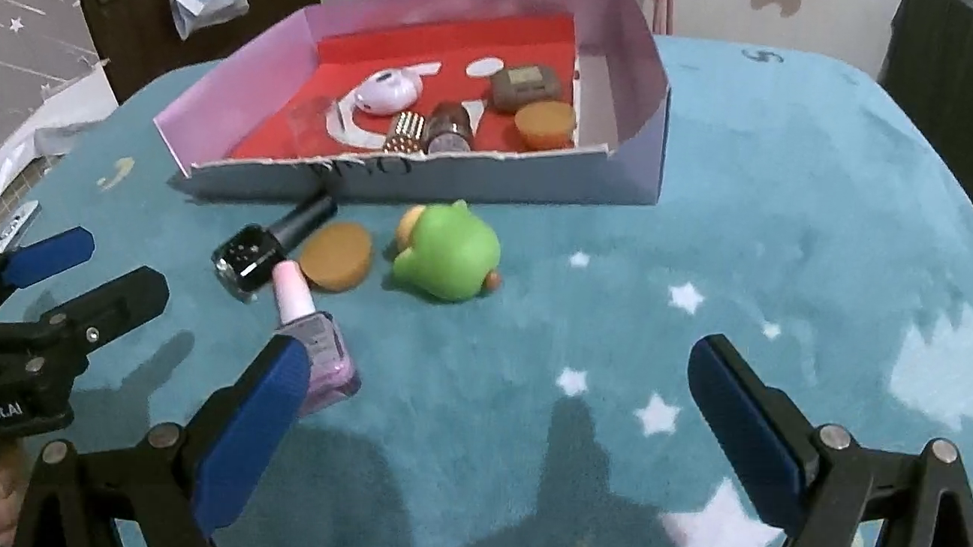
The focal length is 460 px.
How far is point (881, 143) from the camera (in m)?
0.252
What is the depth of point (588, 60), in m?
0.379
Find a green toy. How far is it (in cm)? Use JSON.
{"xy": [448, 256], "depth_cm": 18.6}
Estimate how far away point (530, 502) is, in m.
0.129
